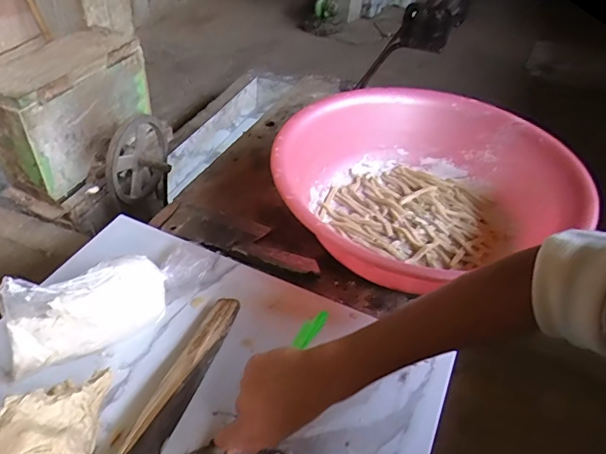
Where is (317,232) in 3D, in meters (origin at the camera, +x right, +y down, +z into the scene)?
(0.016, 0.006, 0.531)

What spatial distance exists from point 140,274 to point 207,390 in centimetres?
14.9

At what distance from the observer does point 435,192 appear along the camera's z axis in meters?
0.75

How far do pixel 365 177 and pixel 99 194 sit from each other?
1.954 feet

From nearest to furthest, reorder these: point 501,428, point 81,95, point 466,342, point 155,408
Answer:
point 466,342 < point 155,408 < point 81,95 < point 501,428

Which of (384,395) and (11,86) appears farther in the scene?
(11,86)

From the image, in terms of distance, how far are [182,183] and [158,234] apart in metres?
1.47

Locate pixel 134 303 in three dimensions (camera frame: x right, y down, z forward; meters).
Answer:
(-0.191, 0.086, 0.513)

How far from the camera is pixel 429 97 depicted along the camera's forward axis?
0.78 metres

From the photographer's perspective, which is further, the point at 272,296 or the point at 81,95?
the point at 81,95

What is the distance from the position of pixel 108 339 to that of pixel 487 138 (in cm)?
62.8

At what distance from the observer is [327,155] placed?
2.458ft

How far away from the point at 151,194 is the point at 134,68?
12.70 inches

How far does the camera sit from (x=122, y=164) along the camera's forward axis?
98.9cm

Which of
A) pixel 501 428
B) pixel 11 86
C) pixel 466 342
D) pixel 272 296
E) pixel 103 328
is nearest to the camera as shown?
pixel 466 342

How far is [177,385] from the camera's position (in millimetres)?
454

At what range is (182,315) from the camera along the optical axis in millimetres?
552

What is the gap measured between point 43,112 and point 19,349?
0.54 m

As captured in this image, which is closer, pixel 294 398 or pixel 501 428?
pixel 294 398

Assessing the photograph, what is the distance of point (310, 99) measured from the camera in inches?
39.13

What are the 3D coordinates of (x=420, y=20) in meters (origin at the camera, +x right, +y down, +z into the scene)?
(0.169, -0.299, 0.681)

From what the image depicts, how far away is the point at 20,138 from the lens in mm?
835

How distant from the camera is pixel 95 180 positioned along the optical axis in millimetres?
991
